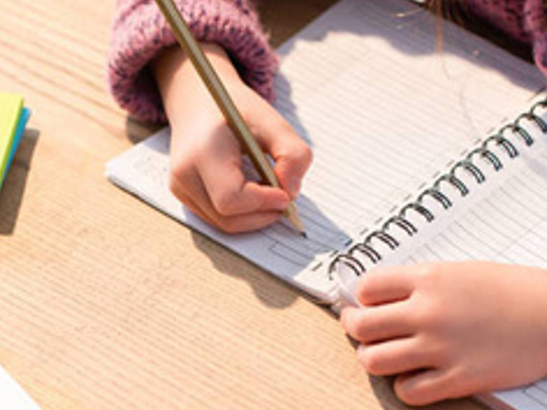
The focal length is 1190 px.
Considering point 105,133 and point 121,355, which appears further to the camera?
point 105,133

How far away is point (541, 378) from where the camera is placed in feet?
1.99

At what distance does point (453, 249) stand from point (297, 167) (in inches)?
4.0

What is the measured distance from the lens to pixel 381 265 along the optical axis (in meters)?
0.66

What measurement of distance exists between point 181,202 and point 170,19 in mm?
104

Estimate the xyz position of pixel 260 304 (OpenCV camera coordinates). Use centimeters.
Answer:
(-1, 5, 65)

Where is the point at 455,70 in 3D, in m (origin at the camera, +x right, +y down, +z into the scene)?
(0.12, -0.09, 0.80)

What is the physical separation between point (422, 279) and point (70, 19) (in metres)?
0.33

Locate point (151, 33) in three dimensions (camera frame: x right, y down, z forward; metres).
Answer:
(-0.07, -0.10, 0.74)

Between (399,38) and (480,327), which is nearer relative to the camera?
(480,327)

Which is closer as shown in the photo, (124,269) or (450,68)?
(124,269)

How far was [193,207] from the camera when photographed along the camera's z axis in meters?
0.69

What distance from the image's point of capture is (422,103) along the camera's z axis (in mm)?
769

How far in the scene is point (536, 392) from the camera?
602 millimetres

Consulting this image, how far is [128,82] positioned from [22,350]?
207mm

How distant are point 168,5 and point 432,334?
0.24 metres

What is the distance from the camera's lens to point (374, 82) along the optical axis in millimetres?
783

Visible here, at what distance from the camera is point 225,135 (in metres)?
0.71

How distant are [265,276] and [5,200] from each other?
163 mm

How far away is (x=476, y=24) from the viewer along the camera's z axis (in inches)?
33.7

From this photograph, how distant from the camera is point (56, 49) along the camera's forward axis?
0.80m
